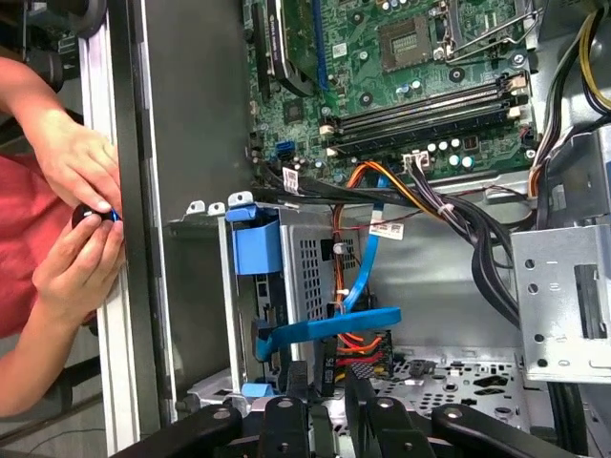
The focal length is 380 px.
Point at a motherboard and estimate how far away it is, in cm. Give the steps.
Pixel: (395, 81)
Edges: (250, 92), (528, 92)
Size in the image = 528 - 250 = 278 px
True size ~ 24.9 cm
Depth = focal length * true size / size in the image = 380 * 24.9 / 278 = 34.0 cm
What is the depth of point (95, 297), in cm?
48.2
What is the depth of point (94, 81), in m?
0.531
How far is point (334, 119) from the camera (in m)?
0.334
